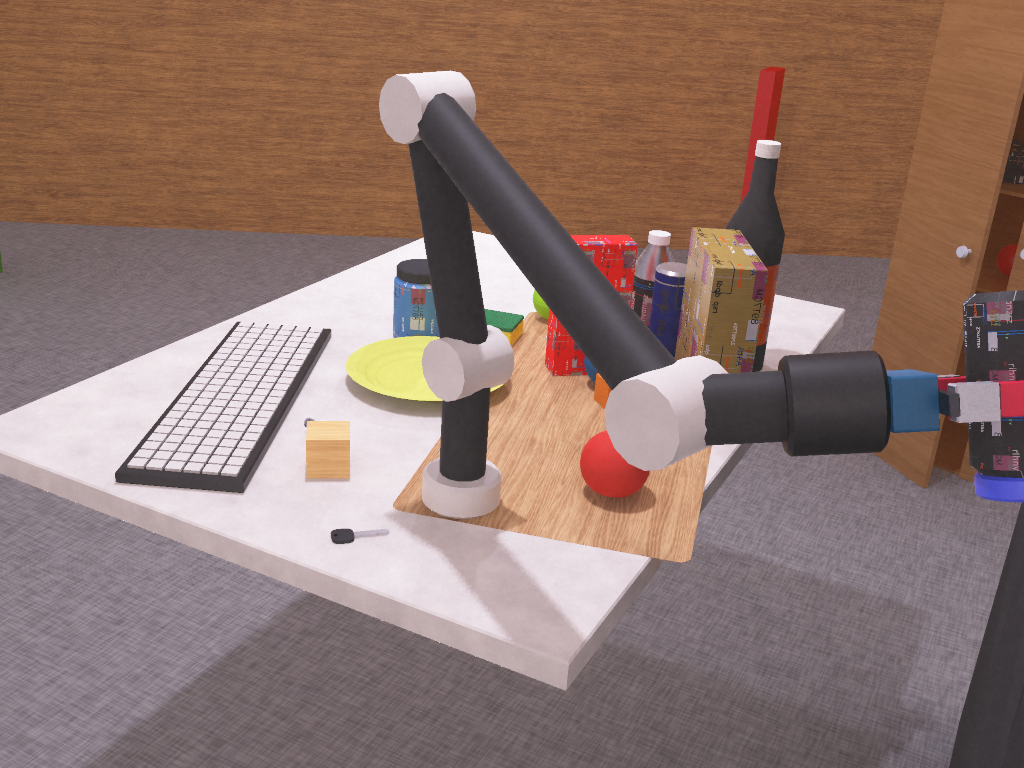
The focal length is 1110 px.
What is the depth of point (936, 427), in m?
0.670
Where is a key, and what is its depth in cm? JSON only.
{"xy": [350, 535], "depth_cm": 105.1}
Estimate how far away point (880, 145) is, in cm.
434.2
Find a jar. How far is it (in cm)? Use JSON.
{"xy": [413, 300], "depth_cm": 146.9}
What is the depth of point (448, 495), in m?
1.084
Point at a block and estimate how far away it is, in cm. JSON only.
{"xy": [328, 449], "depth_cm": 114.3}
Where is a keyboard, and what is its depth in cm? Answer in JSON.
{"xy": [228, 410], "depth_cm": 124.9}
